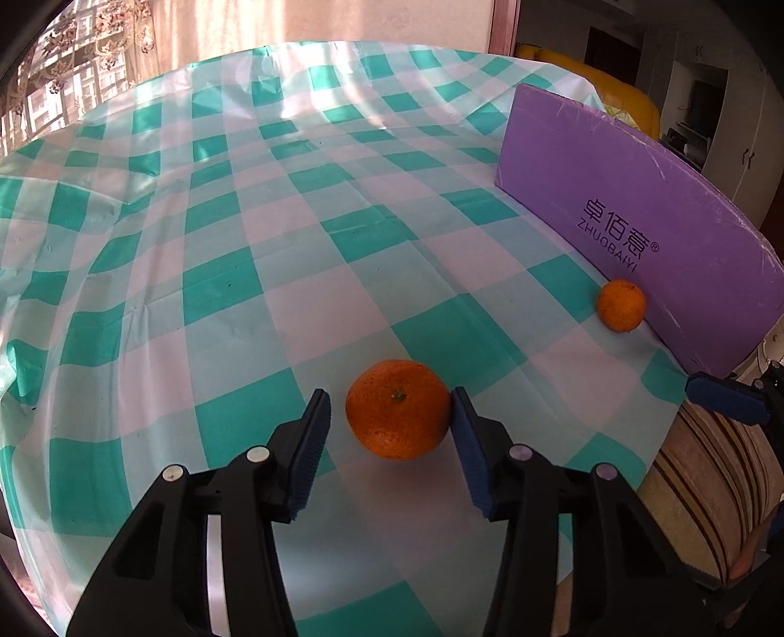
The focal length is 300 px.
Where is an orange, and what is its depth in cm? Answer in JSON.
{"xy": [398, 409], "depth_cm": 10.1}
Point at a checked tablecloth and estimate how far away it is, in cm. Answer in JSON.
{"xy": [293, 244], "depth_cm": 20.3}
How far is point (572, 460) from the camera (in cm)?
11.3
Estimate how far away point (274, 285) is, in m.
0.178
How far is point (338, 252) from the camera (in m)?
0.199
